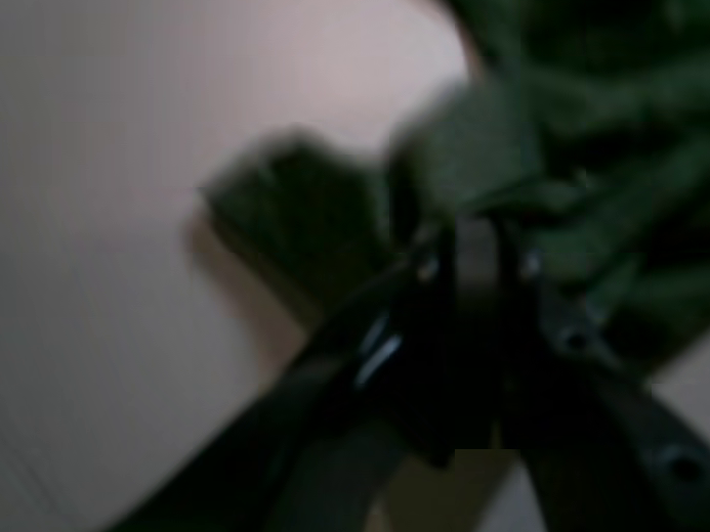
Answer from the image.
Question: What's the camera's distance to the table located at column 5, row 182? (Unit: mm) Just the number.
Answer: 218

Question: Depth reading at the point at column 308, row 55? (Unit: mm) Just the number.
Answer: 231

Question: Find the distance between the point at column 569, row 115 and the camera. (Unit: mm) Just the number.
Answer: 198

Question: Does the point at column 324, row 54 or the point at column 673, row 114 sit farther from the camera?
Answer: point at column 324, row 54

